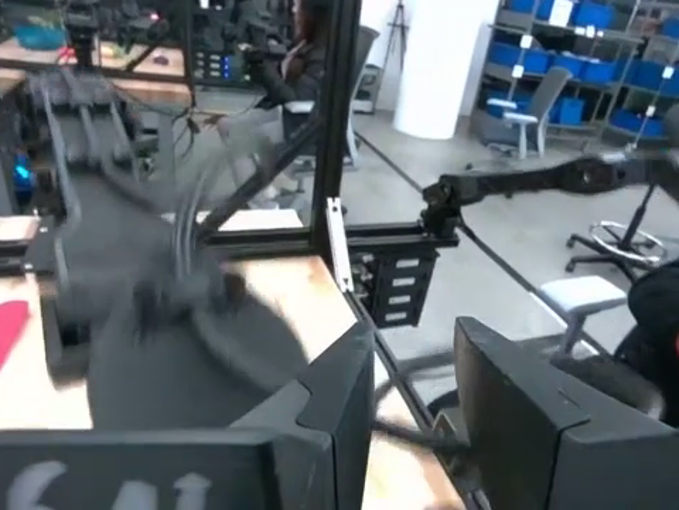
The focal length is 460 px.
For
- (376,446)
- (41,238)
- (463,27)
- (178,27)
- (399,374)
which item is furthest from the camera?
(463,27)

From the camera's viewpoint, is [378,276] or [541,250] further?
[541,250]

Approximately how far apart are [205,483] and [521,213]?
3.837 m

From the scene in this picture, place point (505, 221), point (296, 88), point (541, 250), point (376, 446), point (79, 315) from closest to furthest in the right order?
point (79, 315) < point (376, 446) < point (296, 88) < point (541, 250) < point (505, 221)

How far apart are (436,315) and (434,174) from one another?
6.644 feet

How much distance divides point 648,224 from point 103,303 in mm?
4105

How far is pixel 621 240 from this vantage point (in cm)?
283.9

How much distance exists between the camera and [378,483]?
0.435 m

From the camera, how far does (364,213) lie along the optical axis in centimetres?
314.4

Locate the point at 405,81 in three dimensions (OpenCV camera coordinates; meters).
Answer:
(0.716, -1.876, 4.933)

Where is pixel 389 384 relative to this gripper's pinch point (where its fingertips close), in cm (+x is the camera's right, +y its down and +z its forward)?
(4.4, 13.6, 44.1)

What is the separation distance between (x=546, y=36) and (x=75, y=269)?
5.686 meters

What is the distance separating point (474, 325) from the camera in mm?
99

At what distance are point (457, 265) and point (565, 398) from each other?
273.4 centimetres

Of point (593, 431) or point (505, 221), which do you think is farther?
point (505, 221)

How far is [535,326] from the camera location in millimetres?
2247

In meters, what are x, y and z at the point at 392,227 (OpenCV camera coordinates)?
(0.105, -0.054, 0.894)

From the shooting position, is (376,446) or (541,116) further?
(541,116)

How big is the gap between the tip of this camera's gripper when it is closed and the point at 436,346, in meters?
1.999

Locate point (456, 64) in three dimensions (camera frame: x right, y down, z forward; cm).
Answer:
(122.1, -198.7, 471.6)

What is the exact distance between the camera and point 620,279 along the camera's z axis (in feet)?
8.800

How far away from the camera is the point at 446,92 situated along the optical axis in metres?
4.846

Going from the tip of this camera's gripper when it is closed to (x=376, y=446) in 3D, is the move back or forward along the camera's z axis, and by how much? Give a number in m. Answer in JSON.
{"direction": "forward", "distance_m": 0.363}

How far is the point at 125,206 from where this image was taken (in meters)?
0.252

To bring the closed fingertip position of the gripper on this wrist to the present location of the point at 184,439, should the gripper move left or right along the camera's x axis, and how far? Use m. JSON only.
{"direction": "left", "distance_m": 0.029}

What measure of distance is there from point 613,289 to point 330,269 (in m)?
0.682

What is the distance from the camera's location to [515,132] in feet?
12.674
